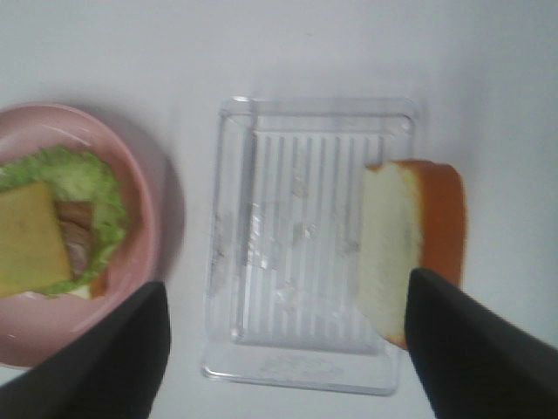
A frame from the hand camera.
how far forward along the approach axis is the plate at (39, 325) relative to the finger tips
0.202 m.

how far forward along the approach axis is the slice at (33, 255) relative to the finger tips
0.192 m.

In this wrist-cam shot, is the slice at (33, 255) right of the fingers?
no

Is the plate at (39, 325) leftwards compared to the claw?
yes

